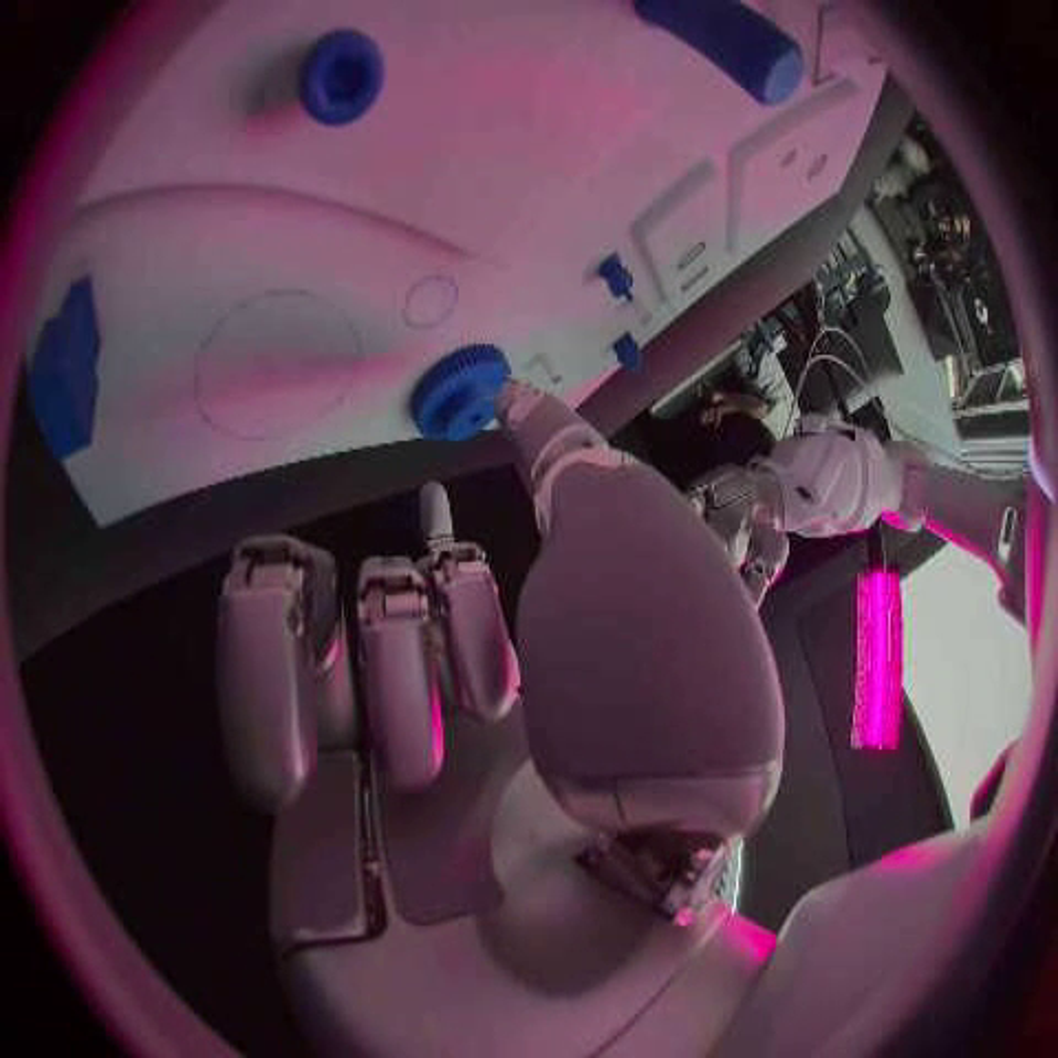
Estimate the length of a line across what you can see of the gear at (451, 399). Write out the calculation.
Actual size ~ 5.8 cm
Endpoints: (413, 418), (510, 370)
Size in pixels = sqrt((510 - 413)**2 + (418 - 370)**2) = 108 px
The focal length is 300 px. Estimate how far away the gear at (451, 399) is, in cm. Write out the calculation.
Depth = focal length * actual size / size in pixels = 300 * 5.8 / 108 = 16.1 cm
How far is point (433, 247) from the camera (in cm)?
8.1
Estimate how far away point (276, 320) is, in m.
0.065
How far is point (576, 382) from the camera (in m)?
0.273
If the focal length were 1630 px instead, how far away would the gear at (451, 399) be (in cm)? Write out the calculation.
Depth = focal length * actual size / size in pixels = 1630 * 5.8 / 108 = 87.5 cm
